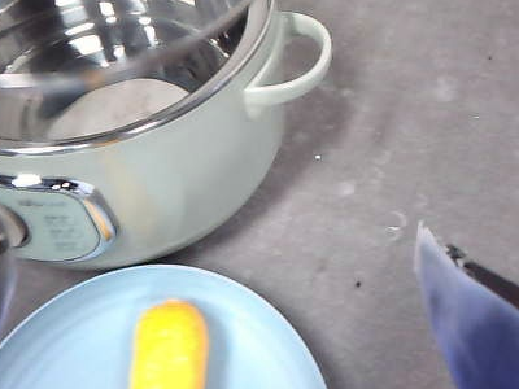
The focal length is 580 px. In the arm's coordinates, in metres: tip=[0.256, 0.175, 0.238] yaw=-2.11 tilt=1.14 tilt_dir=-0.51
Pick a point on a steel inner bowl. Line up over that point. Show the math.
Steel inner bowl: at (73, 58)
Spot straight below the gripper: below the image
Error right in the image ≈ -0.126 m
Error up in the image ≈ 0.294 m
Image right, in the arm's axes = (cos(yaw), sin(yaw)) = (cos(-2.11), sin(-2.11)) = (-0.513, -0.858)
Image up, in the arm's axes = (-sin(yaw), cos(yaw)) = (0.858, -0.513)
Move = error right × image right + error up × image up = -0.126 × (-0.513, -0.858) + 0.294 × (0.858, -0.513) = (0.317, -0.043) m
New position = tip + move = (0.256, 0.175) + (0.317, -0.043) = (0.573, 0.132) m
Length of the move = √(0.317² + (-0.043)²) = 0.320 m
Already lined up (within 0.02 m)? 0.320 ≥ 0.02, so no
